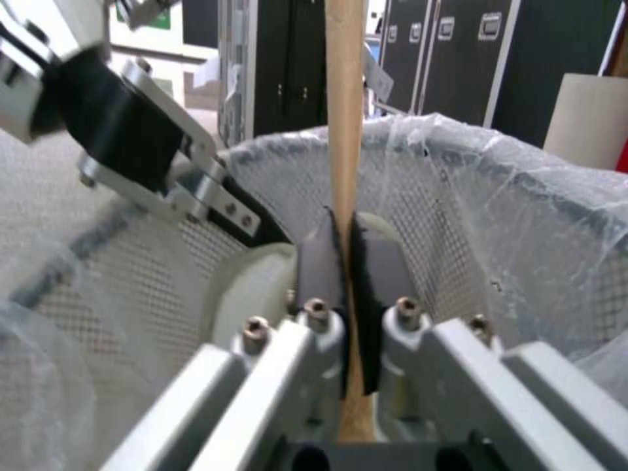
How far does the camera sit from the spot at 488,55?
around 1977 millimeters

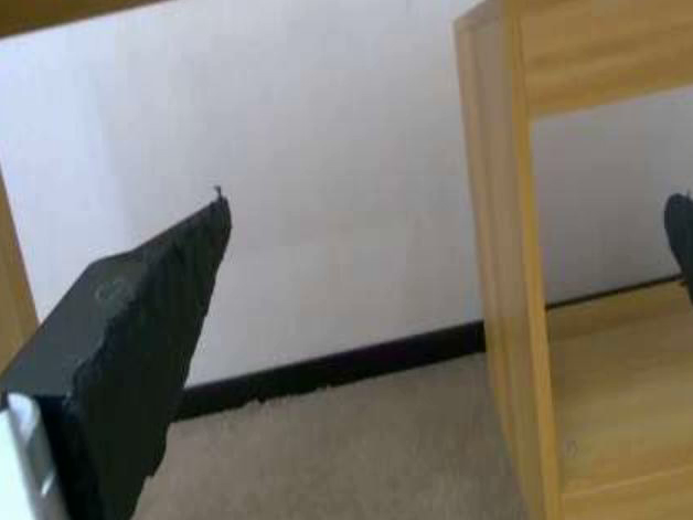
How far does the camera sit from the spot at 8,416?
around 74 millimeters

